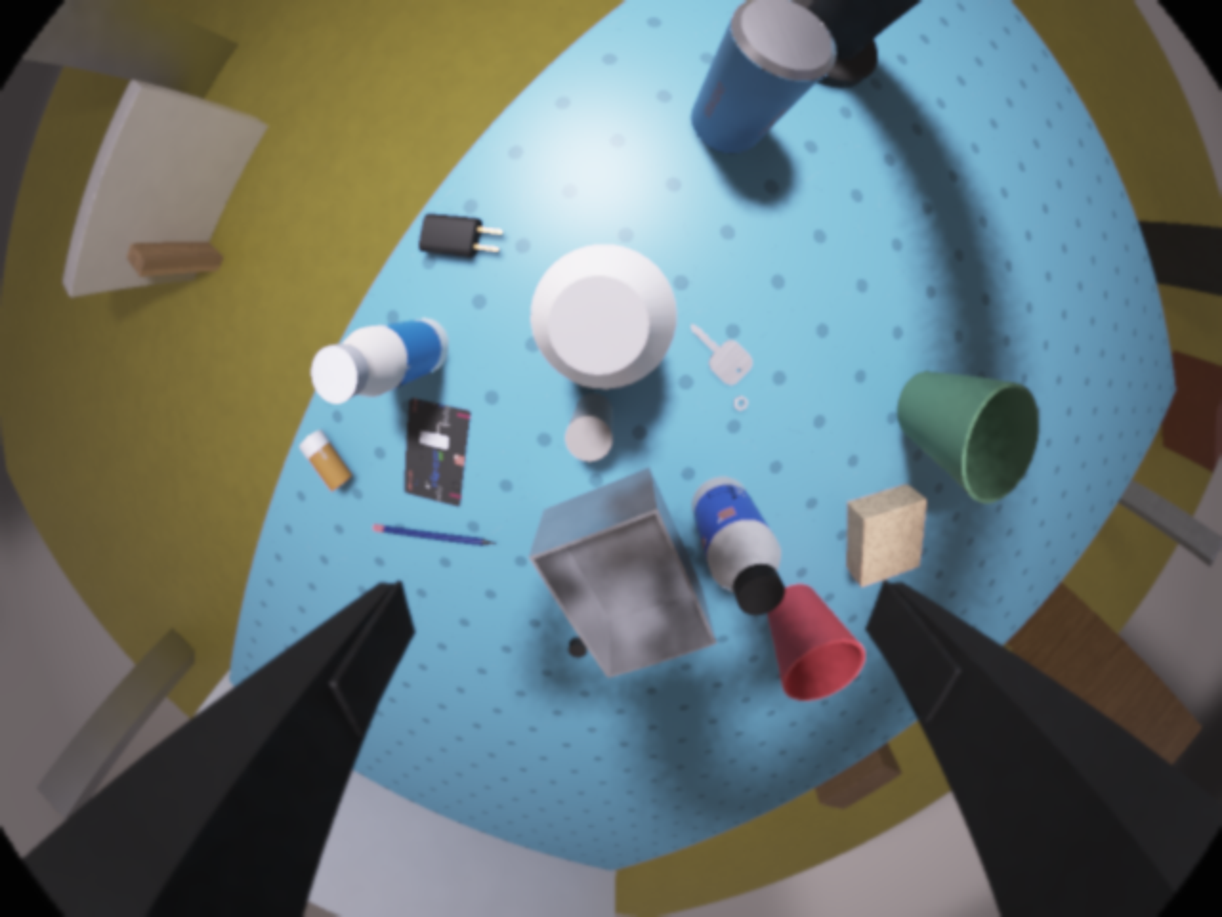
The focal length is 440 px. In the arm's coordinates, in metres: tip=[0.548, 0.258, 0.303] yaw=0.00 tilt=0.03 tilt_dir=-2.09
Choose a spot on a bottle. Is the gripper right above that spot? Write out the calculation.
Bottle: pixel (604, 316)
Spot straight below the gripper: (627, 385)
Offset right in the image ≈ -0.013 m
Offset up in the image ≈ 0.058 m
Image right, in the arm's axes = (cos(yaw), sin(yaw)) = (cos(0.00), sin(0.00)) = (1.000, 0.000)
Image up, in the arm's axes = (-sin(yaw), cos(yaw)) = (0.000, 1.000)
Move = offset right * image right + offset up * image up = -0.013 * (1.000, 0.000) + 0.058 * (0.000, 1.000) = (-0.013, 0.058) m
Target = tip + move = (0.548, 0.258) + (-0.013, 0.058) = (0.535, 0.316) m
Length of the move = sqrt((-0.013)^2 + 0.058^2) = 0.059 m
Lined up (within 0.02 m)? 0.059 >= 0.02, so no
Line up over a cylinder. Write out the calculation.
Cylinder: pixel (590, 428)
Spot straight below the gripper: (627, 385)
Offset right in the image ≈ -0.023 m
Offset up in the image ≈ -0.014 m
Image right, in the arm's axes = (cos(yaw), sin(yaw)) = (cos(0.00), sin(0.00)) = (1.000, 0.000)
Image up, in the arm's axes = (-sin(yaw), cos(yaw)) = (0.000, 1.000)
Move = offset right * image right + offset up * image up = -0.023 * (1.000, 0.000) + (-0.014) * (0.000, 1.000) = (-0.023, -0.014) m
Target = tip + move = (0.548, 0.258) + (-0.023, -0.014) = (0.525, 0.244) m
Length of the move = sqrt((-0.023)^2 + (-0.014)^2) = 0.027 m
Lined up before moving (within 0.02 m)? 0.027 >= 0.02, so no
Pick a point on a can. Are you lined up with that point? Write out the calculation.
Can: pixel (760, 73)
Spot straight below the gripper: (627, 385)
Offset right in the image ≈ 0.055 m
Offset up in the image ≈ 0.179 m
Image right, in the arm's axes = (cos(yaw), sin(yaw)) = (cos(0.00), sin(0.00)) = (1.000, 0.000)
Image up, in the arm's axes = (-sin(yaw), cos(yaw)) = (0.000, 1.000)
Move = offset right * image right + offset up * image up = 0.055 * (1.000, 0.000) + 0.179 * (0.000, 1.000) = (0.055, 0.179) m
Target = tip + move = (0.548, 0.258) + (0.055, 0.179) = (0.603, 0.437) m
Length of the move = sqrt(0.055^2 + 0.179^2) = 0.187 m
Lined up (within 0.02 m)? 0.187 >= 0.02, so no
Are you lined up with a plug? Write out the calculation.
Plug: pixel (453, 235)
Spot straight below the gripper: (627, 385)
Offset right in the image ≈ -0.122 m
Offset up in the image ≈ 0.111 m
Image right, in the arm's axes = (cos(yaw), sin(yaw)) = (cos(0.00), sin(0.00)) = (1.000, 0.000)
Image up, in the arm's axes = (-sin(yaw), cos(yaw)) = (0.000, 1.000)
Move = offset right * image right + offset up * image up = -0.122 * (1.000, 0.000) + 0.111 * (0.000, 1.000) = (-0.122, 0.111) m
Target = tip + move = (0.548, 0.258) + (-0.122, 0.111) = (0.426, 0.369) m
Length of the move = sqrt((-0.122)^2 + 0.111^2) = 0.165 m
Lined up (within 0.02 m)? 0.165 >= 0.02, so no
